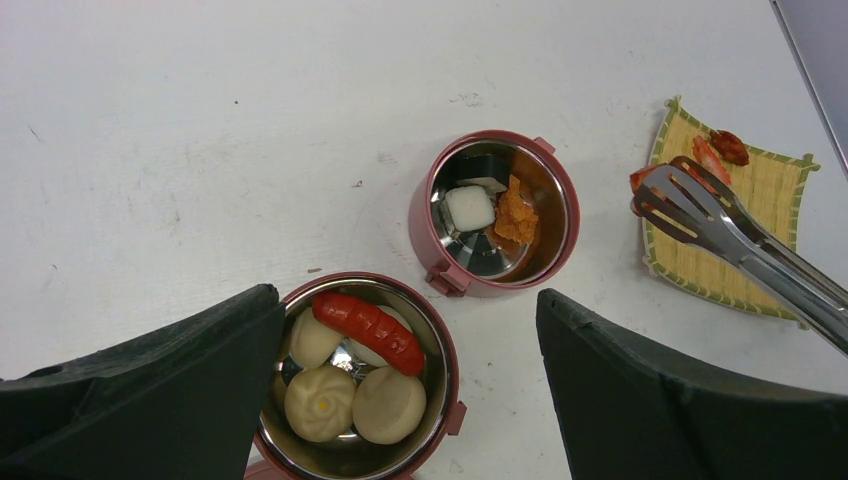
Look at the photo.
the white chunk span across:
0.041 m
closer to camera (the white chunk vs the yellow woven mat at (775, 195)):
The white chunk
